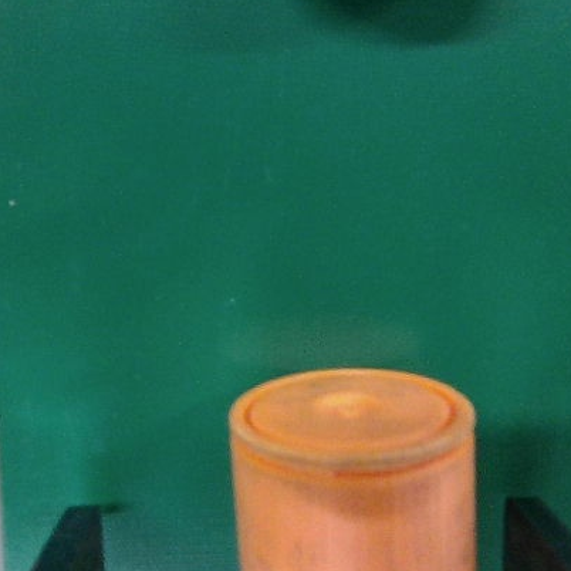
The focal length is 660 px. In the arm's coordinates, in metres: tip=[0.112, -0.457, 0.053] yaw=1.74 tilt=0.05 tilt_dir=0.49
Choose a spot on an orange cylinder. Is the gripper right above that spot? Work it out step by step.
Orange cylinder: pixel (351, 493)
Going straight down, the gripper lands at: (298, 516)
Gap right in the picture ≈ 0.007 m
Gap up in the picture ≈ 0.024 m
Picture right, in the arm's axes = (cos(yaw), sin(yaw)) = (cos(1.74), sin(1.74)) = (-0.168, 0.986)
Picture up, in the arm's axes = (-sin(yaw), cos(yaw)) = (-0.986, -0.168)
Move = gap right × picture right + gap up × picture up = 0.007 × (-0.168, 0.986) + 0.024 × (-0.986, -0.168) = (-0.025, 0.003) m
Target = tip + move = (0.112, -0.457) + (-0.025, 0.003) = (0.087, -0.454) m
Length of the move = √((-0.025)² + 0.003²) = 0.025 m
Lined up (within 0.02 m)? 0.025 ≥ 0.02, so no
